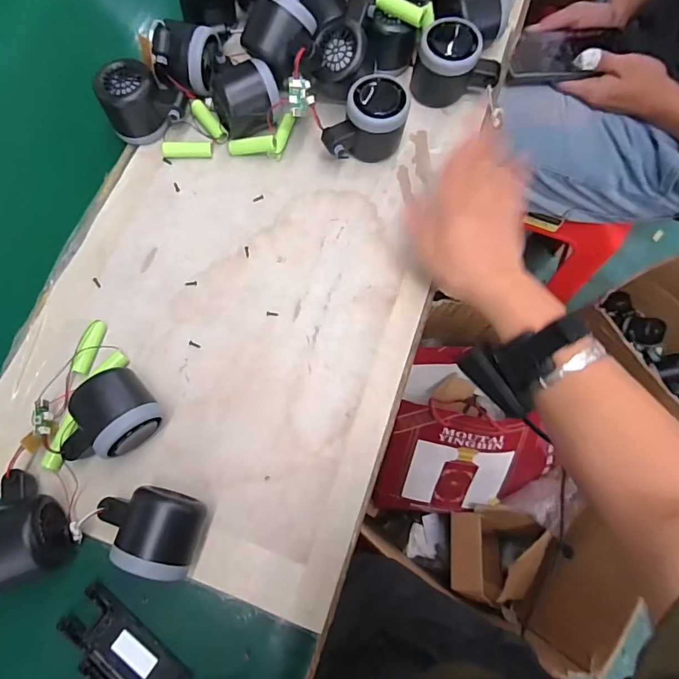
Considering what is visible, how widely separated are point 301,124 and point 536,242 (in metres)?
1.022

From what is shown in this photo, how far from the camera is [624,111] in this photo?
0.625 m

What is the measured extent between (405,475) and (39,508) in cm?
61.5

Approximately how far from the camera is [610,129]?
638 millimetres

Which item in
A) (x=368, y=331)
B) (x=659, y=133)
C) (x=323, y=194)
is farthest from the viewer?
(x=659, y=133)

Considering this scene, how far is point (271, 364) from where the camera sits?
387mm

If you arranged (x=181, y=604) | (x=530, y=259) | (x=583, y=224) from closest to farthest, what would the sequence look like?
(x=181, y=604) < (x=583, y=224) < (x=530, y=259)

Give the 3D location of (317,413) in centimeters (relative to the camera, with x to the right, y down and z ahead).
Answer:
(-2.2, 6.5, 37.4)

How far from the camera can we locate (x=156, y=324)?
0.388m

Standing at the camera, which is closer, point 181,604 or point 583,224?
point 181,604

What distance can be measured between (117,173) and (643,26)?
704mm

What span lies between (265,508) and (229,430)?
7.2 centimetres

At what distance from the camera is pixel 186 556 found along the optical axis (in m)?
0.305

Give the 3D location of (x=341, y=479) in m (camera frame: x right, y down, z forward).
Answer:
(-0.001, 0.118, 0.357)

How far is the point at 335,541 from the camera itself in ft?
1.119

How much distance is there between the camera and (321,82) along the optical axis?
1.484 ft

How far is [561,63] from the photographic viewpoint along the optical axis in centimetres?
60.6

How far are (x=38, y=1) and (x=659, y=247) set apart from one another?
1589 mm

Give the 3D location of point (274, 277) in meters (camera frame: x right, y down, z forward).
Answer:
(-0.065, -0.058, 0.414)

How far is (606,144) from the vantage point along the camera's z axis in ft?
2.087

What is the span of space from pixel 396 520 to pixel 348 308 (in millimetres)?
780

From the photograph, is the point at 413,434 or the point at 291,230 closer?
the point at 291,230

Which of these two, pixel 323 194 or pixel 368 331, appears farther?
pixel 323 194
